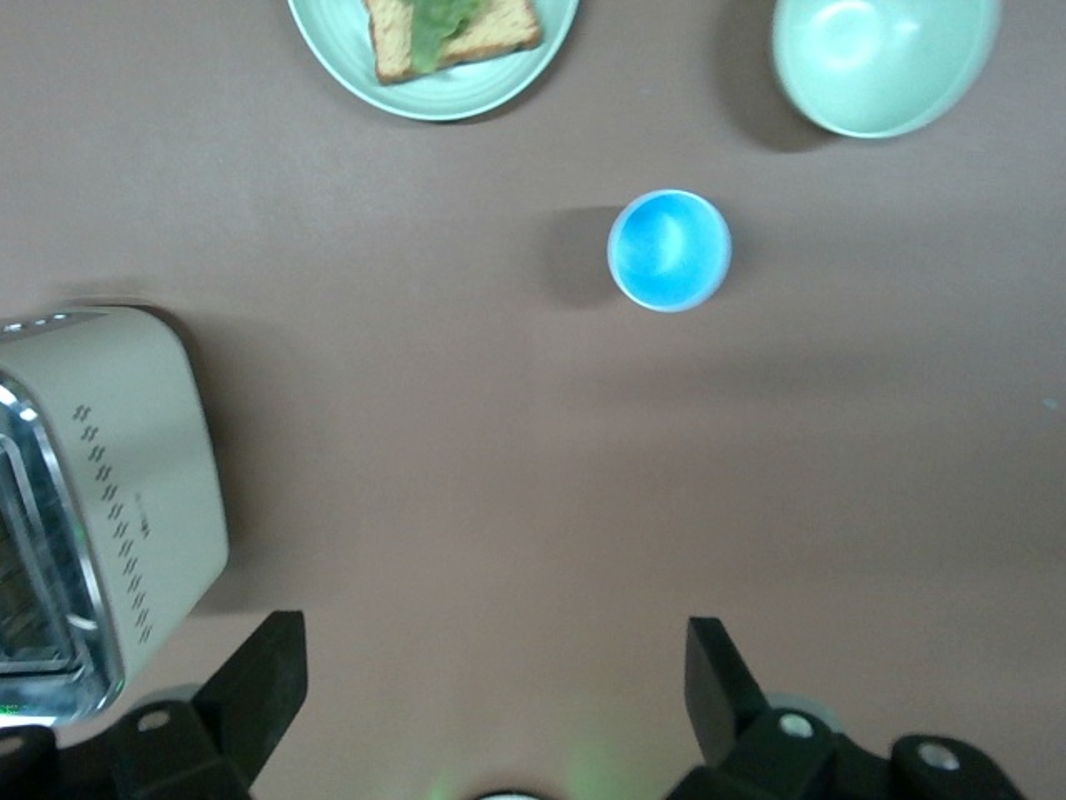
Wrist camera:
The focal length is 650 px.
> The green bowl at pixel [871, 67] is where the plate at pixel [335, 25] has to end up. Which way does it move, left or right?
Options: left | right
right
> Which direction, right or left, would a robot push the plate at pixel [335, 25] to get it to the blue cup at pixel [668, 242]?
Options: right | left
right
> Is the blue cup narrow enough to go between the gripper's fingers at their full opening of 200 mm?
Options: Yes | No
Yes
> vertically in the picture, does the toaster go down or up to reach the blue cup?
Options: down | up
up
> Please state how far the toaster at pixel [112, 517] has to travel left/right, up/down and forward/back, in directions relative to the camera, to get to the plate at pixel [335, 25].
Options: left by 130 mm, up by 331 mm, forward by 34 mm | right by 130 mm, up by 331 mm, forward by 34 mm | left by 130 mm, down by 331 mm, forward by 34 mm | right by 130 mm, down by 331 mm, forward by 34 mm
right by 130 mm, up by 331 mm, forward by 34 mm
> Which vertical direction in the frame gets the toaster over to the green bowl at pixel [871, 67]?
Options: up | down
up
